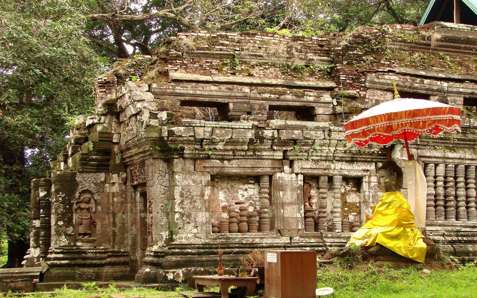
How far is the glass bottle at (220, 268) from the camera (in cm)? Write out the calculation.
Opposite edges: (220, 261), (220, 275)
Physical size: about 22.1 cm
Size in pixels = 275 - 261 = 14 px
Focal length: about 590 px
Distance = focal length * physical size / size in pixels = 590 * 22.1 / 14 = 931.4 cm
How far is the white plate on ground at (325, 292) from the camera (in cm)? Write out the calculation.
Opposite edges: (315, 292), (333, 290)
Physical size: about 26.5 cm
Size in pixels = sqrt((333 - 315)^2 + (292 - 290)^2) = 18 px
Distance = focal length * physical size / size in pixels = 590 * 26.5 / 18 = 868.6 cm
